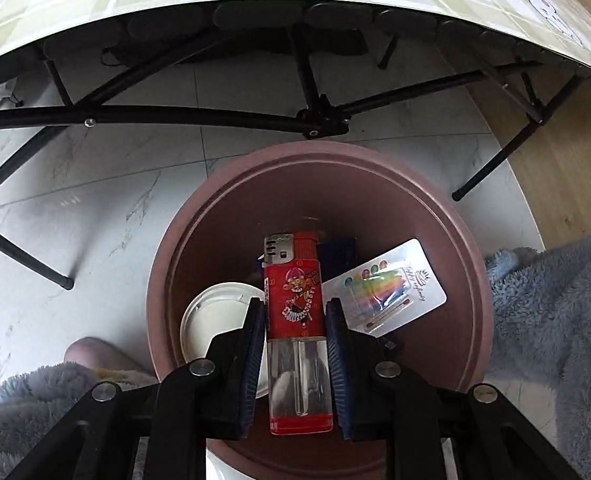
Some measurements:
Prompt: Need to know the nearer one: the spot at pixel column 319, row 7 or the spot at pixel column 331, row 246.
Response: the spot at pixel column 319, row 7

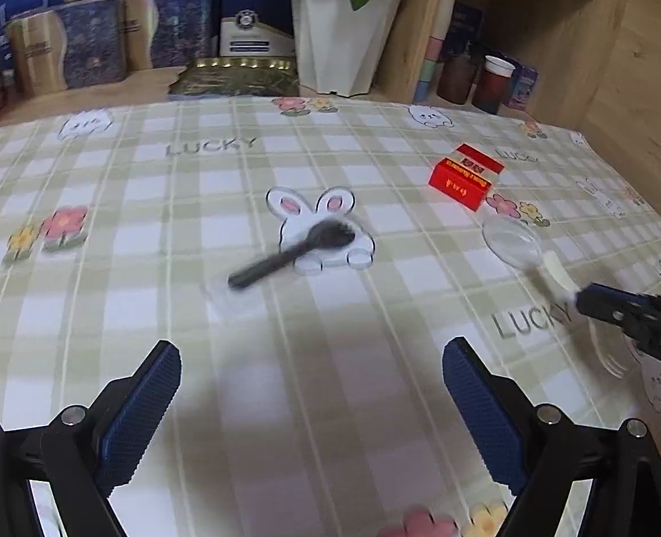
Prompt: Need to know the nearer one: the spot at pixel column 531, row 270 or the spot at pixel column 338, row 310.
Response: the spot at pixel column 338, row 310

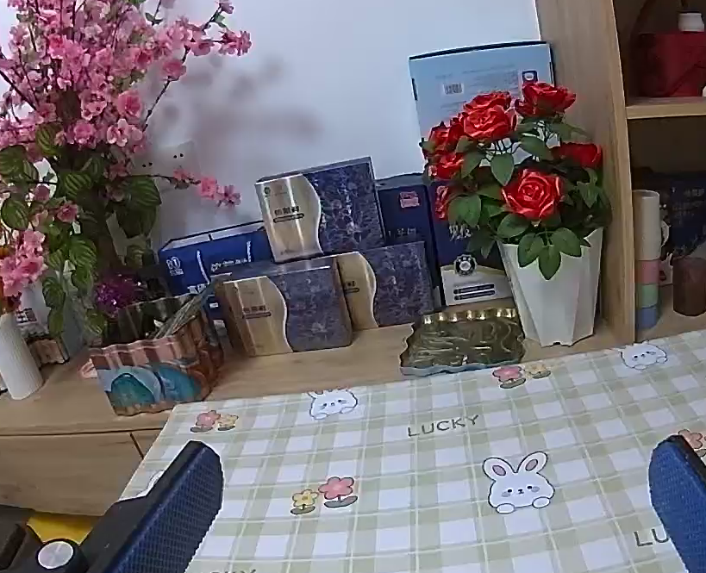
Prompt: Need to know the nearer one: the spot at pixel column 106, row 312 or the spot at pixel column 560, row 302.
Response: the spot at pixel column 560, row 302

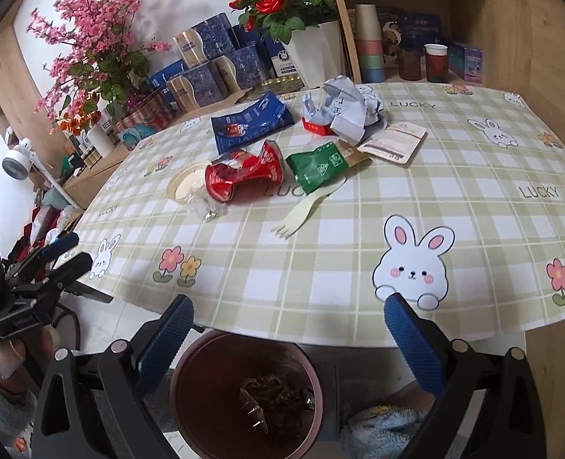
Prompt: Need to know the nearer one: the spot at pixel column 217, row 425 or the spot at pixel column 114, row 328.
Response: the spot at pixel column 217, row 425

